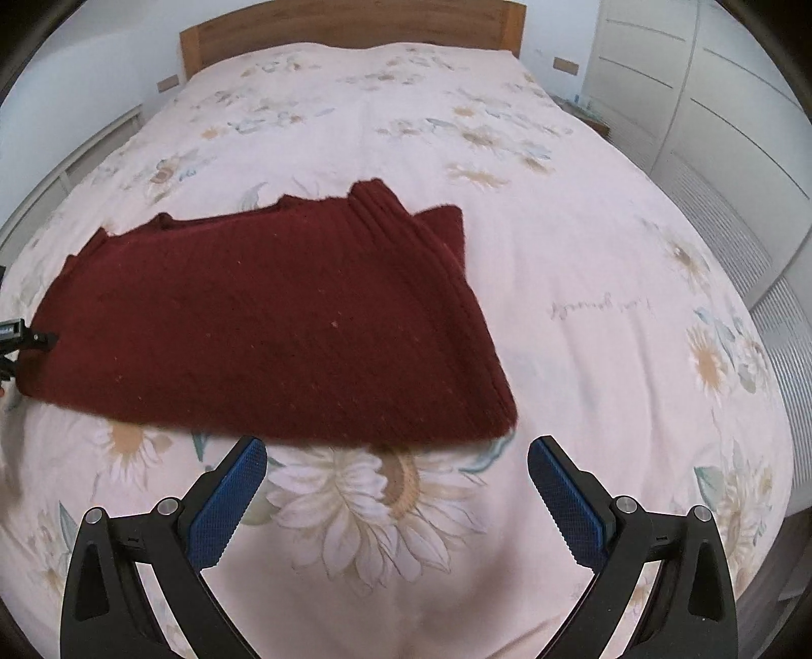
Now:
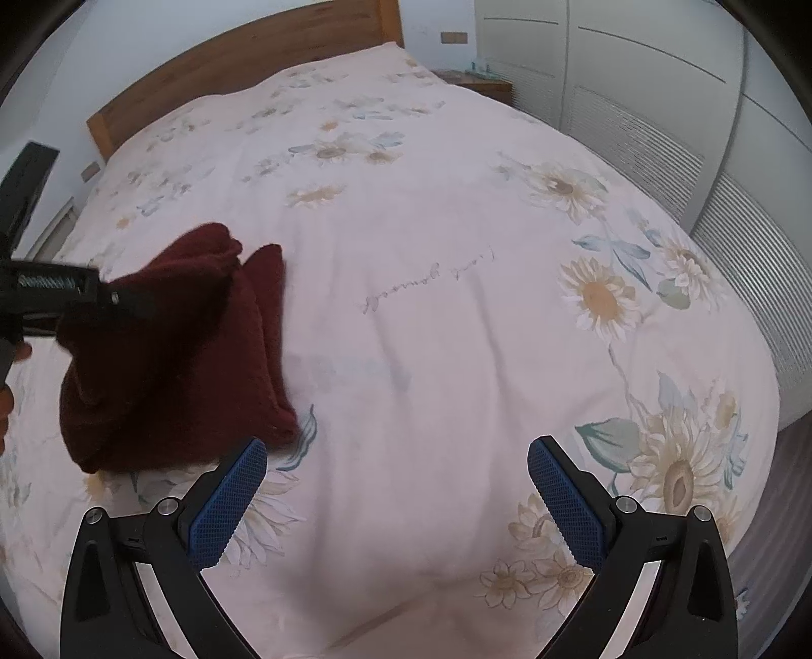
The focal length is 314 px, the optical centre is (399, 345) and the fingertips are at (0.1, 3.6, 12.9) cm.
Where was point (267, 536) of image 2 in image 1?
[430, 548]
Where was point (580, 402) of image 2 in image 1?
[699, 449]
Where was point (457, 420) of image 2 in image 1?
[631, 446]
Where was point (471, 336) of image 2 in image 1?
[637, 372]
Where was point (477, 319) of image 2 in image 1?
[640, 357]
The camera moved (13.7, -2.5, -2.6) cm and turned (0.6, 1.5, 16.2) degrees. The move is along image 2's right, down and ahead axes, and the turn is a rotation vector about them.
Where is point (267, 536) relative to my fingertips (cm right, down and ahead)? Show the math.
Same point in image 1: (430, 548)
Lens distortion: too large to triangulate
Depth ≈ 17.2 cm
Right of the camera ≈ -9.1 cm
Down from the camera ≈ 13.2 cm
From the fingertips = (right, down, depth) - fingertips = (-9.1, 13.2, 17.2) - (0.1, 3.6, 12.9) = (-9.2, 9.6, 4.3) cm
Is that point where the fingertips would close? no
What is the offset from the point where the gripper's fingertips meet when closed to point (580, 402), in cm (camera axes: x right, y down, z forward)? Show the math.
Same point in image 1: (699, 449)
Lens distortion: too large to triangulate
Depth ≈ 19.8 cm
Right of the camera ≈ 13.1 cm
Down from the camera ≈ 4.1 cm
From the fingertips = (right, down, depth) - fingertips = (13.1, 4.1, 19.8) - (0.1, 3.6, 12.9) = (13.0, 0.5, 6.9) cm
Is that point where the fingertips would close? no
